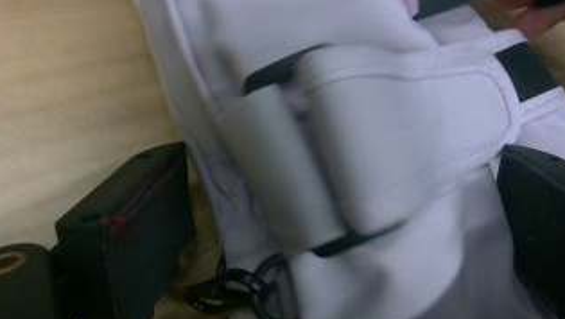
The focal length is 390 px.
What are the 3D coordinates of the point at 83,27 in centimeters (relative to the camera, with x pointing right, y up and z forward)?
(-5.7, 3.8, 11.5)

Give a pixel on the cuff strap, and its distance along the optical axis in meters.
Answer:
[391,129], 0.085 meters

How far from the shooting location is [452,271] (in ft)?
0.251

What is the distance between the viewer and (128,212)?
2.67 inches

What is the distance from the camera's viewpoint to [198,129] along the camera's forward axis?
9.0 cm

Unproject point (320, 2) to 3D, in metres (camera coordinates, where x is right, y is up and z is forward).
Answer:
(0.009, 0.039, 0.094)

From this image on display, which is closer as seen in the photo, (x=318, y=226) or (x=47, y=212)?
(x=318, y=226)

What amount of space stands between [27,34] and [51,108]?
0.023 m

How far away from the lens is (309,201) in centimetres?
7.4

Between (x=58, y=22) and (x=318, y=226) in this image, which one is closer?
(x=318, y=226)

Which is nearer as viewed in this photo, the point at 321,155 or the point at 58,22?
the point at 321,155

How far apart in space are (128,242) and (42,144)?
0.162 ft

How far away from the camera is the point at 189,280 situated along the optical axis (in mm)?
88

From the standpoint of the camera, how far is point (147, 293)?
74mm

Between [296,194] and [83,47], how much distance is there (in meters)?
0.080

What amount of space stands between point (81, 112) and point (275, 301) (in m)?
0.071

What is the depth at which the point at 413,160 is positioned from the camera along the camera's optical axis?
0.087 m

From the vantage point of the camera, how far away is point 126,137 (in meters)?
0.107
